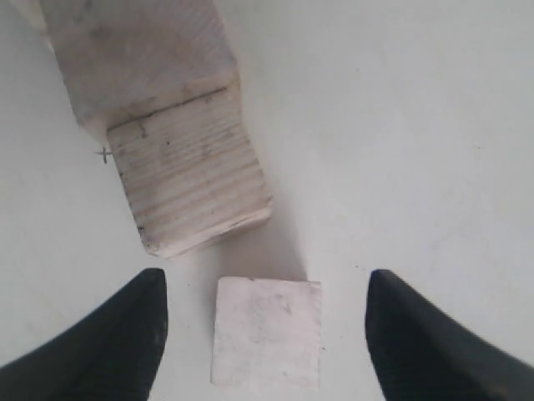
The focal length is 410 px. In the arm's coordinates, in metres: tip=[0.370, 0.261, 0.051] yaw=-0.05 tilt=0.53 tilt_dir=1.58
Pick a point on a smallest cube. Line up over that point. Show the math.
Smallest cube: at (267, 342)
Going straight down, the gripper lands at: (265, 286)
Error right in the picture ≈ 0.001 m
Error up in the picture ≈ -0.020 m
Picture right, in the arm's axes = (cos(yaw), sin(yaw)) = (cos(-0.05), sin(-0.05)) = (0.999, -0.050)
Picture up, in the arm's axes = (-sin(yaw), cos(yaw)) = (0.050, 0.999)
Move = error right · picture right + error up · picture up = 0.001 · (0.999, -0.050) + (-0.020) · (0.050, 0.999) = (0.000, -0.020) m
Target = tip + move = (0.370, 0.261) + (0.000, -0.020) = (0.370, 0.241) m
Length of the move = √(0.000² + (-0.020)²) = 0.02000 m
Already lined up (within 0.02 m)? 0.02000 ≥ 0.02, so no
